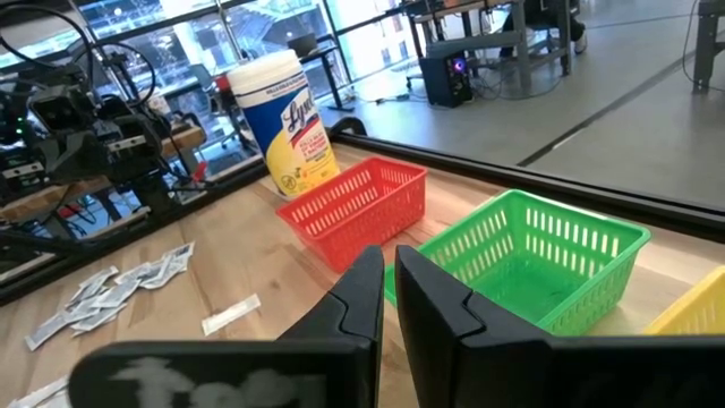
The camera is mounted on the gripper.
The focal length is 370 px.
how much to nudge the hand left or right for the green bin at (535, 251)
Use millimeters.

right 135

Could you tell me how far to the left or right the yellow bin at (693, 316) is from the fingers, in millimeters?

right 159

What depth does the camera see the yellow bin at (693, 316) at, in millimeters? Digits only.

186

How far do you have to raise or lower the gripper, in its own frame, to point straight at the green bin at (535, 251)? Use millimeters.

down 90

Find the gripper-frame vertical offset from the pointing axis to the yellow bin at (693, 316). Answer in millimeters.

down 63

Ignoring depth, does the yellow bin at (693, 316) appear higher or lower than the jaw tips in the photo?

lower

